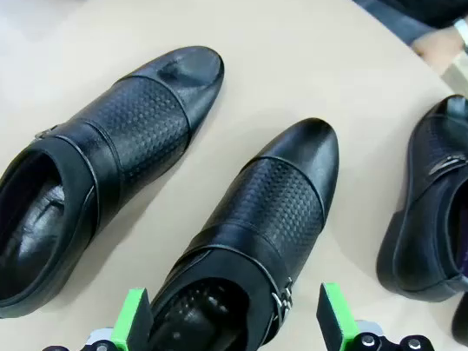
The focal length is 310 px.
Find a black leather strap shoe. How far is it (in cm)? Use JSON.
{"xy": [222, 302], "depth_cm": 17.0}
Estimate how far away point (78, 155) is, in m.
0.17
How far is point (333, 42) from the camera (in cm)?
31.0
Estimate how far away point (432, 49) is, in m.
0.36
